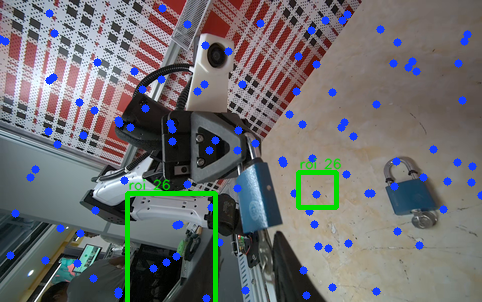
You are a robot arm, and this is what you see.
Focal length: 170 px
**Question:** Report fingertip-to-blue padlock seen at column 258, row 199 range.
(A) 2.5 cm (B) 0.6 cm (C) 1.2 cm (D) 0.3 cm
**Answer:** (A) 2.5 cm

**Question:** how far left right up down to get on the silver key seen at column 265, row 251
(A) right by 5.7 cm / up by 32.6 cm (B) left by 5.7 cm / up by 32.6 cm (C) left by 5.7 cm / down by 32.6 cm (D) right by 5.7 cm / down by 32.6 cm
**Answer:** (D) right by 5.7 cm / down by 32.6 cm

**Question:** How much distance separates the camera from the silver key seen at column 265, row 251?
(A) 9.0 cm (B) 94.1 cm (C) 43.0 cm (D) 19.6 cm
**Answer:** (C) 43.0 cm

